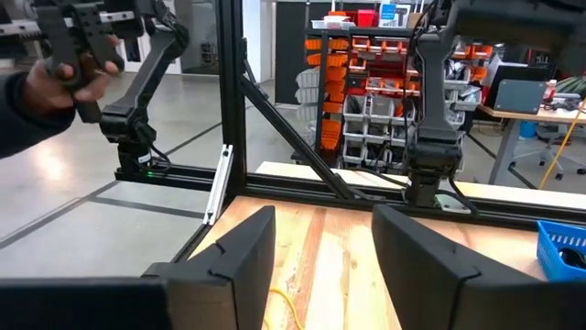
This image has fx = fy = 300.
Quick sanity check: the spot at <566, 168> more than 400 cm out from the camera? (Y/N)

N

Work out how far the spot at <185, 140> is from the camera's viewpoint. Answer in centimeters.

323.5 cm

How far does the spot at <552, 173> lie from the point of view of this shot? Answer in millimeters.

2824 mm

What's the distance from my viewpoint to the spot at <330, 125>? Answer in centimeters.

255.5 cm

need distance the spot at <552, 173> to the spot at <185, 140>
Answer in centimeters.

371.3 cm

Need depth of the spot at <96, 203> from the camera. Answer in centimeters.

212.7 cm

